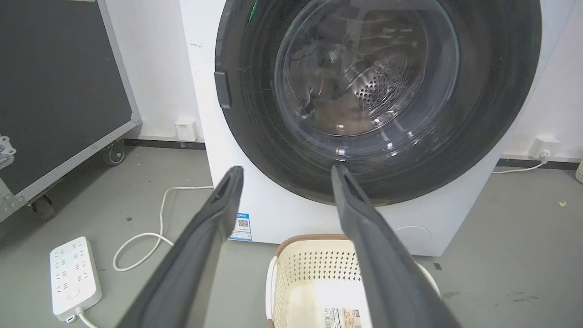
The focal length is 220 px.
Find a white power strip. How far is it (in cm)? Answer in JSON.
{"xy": [73, 274], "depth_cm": 55.0}
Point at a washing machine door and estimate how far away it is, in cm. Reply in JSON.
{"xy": [365, 82], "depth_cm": 41.7}
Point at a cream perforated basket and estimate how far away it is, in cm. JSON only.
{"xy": [314, 264], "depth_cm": 54.1}
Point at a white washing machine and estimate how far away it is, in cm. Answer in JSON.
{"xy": [273, 214], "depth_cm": 56.9}
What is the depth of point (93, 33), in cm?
80.8
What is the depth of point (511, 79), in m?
0.308
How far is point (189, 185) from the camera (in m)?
0.908
